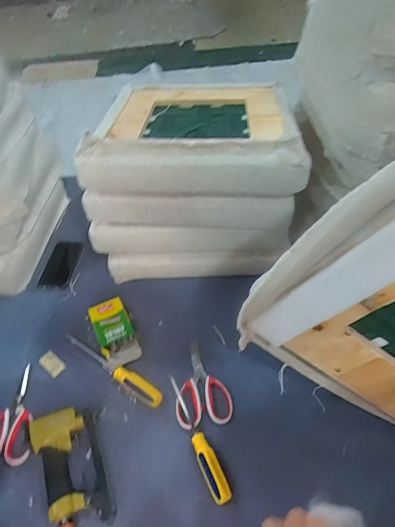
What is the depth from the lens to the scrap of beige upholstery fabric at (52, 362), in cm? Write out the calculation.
Edges: (43, 354), (61, 373)
Real size across the line of sight: about 5.8 cm
Apparent size = sqrt((61 - 43)^2 + (373 - 354)^2) = 26 px
Focal length: about 370 px
Depth = focal length * real size / apparent size = 370 * 5.8 / 26 = 82.5 cm
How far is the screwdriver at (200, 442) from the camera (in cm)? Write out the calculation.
Edges: (174, 378), (217, 504)
Real size across the line of sight: about 24.4 cm
Apparent size = sqrt((217 - 174)^2 + (504 - 378)^2) = 133 px
Depth = focal length * real size / apparent size = 370 * 24.4 / 133 = 67.9 cm
